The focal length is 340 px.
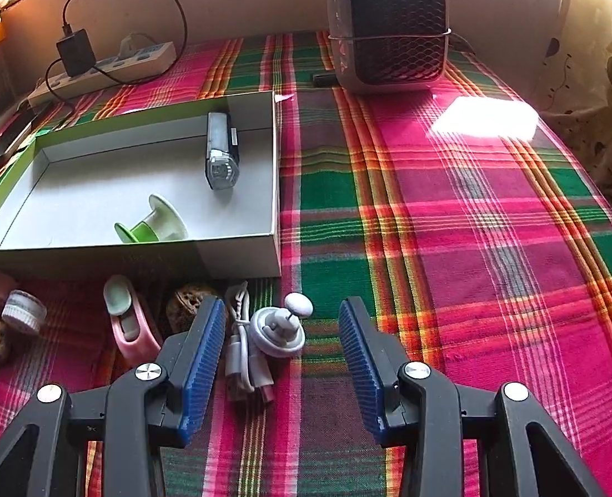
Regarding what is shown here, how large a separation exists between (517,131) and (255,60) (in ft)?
1.05

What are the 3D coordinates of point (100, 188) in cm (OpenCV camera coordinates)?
(-16.5, -4.6, 23.6)

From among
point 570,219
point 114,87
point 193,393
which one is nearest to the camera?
point 193,393

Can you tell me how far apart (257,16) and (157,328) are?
488 millimetres

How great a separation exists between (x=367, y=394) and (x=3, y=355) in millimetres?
203

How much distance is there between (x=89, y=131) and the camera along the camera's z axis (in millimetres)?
248

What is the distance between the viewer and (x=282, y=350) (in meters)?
0.14

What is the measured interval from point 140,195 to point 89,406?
19.6 centimetres

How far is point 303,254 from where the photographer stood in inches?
7.51

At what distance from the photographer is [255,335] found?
142mm

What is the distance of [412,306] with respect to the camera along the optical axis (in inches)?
6.59

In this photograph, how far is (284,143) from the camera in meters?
0.26

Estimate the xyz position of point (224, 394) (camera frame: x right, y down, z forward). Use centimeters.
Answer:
(-3.6, 6.8, 14.4)

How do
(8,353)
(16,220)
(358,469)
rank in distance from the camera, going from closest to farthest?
(358,469)
(8,353)
(16,220)

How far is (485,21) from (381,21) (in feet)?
1.16

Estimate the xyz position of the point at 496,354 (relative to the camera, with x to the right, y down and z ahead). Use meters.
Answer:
(0.095, 0.054, 0.146)

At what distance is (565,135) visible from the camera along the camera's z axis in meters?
0.45

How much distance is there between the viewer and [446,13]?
23.9cm

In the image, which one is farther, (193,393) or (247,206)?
(247,206)

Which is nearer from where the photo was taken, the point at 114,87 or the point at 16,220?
the point at 16,220

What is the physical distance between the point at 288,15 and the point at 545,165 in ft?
1.39

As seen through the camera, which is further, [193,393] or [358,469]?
[358,469]

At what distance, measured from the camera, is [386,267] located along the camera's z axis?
0.18 m
